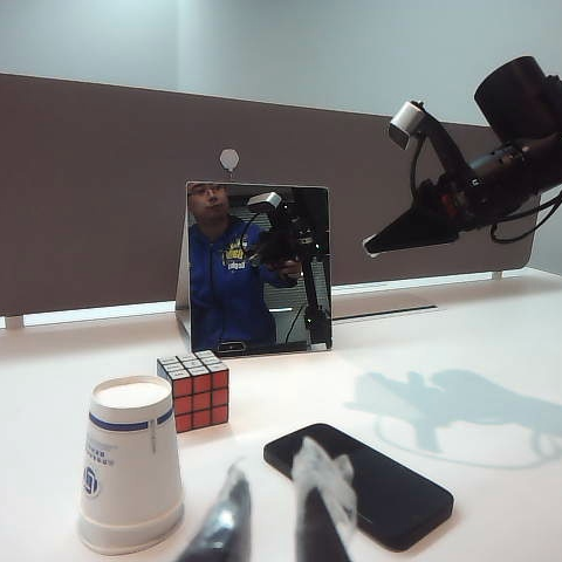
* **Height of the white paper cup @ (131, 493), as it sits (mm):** 104
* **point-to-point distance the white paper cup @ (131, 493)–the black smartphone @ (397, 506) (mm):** 195
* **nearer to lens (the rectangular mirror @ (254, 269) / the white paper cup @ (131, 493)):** white paper cup
